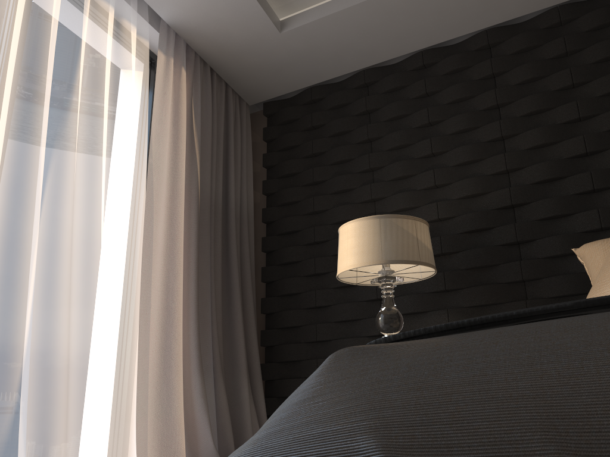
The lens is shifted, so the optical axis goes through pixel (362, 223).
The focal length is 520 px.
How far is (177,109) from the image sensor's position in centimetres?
290

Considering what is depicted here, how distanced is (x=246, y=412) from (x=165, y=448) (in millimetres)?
505

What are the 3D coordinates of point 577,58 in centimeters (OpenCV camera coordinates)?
(116, -89, 282)

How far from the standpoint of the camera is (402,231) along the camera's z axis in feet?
7.47

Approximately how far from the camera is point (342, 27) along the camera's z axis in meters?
3.00

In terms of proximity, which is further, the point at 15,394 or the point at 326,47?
the point at 326,47

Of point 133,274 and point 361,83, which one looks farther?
point 361,83

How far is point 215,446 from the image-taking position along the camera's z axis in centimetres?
261

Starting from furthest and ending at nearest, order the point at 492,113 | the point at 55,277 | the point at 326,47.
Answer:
1. the point at 326,47
2. the point at 492,113
3. the point at 55,277

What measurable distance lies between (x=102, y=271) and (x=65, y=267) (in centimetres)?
20

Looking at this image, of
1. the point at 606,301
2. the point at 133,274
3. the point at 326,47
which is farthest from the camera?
the point at 326,47

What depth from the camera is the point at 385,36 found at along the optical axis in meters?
3.10

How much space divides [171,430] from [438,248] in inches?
62.6

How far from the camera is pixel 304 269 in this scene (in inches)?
127

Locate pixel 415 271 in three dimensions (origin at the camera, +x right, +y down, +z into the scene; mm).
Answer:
(262, 240, 2599)

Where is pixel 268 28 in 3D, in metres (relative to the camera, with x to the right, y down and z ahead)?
(-0.53, -1.11, 2.99)

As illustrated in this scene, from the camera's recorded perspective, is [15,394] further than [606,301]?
Yes

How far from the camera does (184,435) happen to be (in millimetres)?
2425

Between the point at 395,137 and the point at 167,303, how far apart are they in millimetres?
1581

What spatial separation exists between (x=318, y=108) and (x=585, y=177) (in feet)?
5.80

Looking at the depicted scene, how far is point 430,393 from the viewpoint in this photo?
54 cm

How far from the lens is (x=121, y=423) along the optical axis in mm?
2259

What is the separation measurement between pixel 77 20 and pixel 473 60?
205cm
